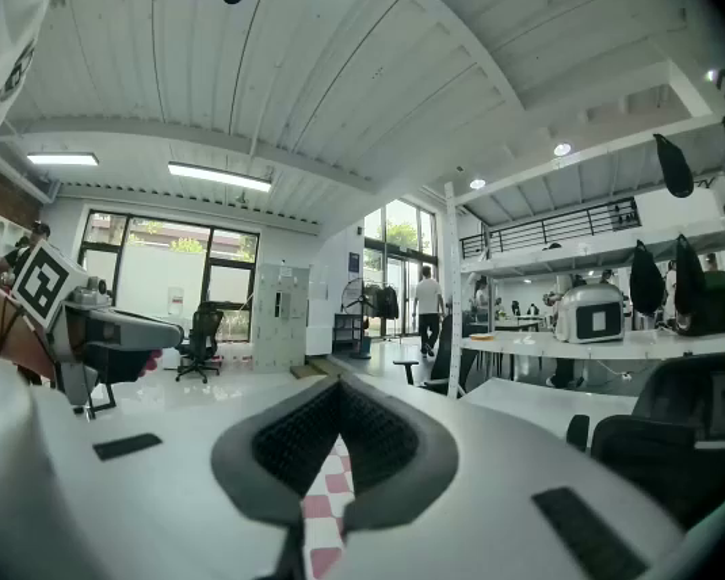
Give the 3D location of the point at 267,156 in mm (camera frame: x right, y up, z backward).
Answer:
(-967, 1392, -1734)

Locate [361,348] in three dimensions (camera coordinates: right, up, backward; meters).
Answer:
(-0.016, -1.096, -3.740)

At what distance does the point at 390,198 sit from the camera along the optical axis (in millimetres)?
2555

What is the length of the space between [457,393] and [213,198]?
4065 millimetres

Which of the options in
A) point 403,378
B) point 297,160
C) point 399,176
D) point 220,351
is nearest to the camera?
point 297,160

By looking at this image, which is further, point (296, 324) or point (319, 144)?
point (296, 324)

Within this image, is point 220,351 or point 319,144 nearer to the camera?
point 319,144

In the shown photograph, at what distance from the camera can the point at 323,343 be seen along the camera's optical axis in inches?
139.67

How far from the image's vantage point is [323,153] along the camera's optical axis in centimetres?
197.0

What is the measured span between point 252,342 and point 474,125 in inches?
168.52

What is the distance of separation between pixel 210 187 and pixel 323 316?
2889mm

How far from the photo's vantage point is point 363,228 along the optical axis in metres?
4.712

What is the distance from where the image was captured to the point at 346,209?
3.138 m

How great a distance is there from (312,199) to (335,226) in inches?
27.48

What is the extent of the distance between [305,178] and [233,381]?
3.001 metres

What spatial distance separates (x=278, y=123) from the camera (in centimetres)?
148.5

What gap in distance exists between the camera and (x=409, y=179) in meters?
2.173

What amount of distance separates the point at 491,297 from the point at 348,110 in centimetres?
195.1

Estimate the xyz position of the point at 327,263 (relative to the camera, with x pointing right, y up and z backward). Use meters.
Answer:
(-0.720, 0.542, -4.109)

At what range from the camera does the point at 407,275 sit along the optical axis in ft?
19.280

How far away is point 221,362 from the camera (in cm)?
279.6

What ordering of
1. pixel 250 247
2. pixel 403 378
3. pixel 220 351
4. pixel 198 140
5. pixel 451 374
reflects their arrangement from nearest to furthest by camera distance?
pixel 451 374, pixel 198 140, pixel 403 378, pixel 220 351, pixel 250 247

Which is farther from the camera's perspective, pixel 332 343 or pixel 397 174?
pixel 332 343
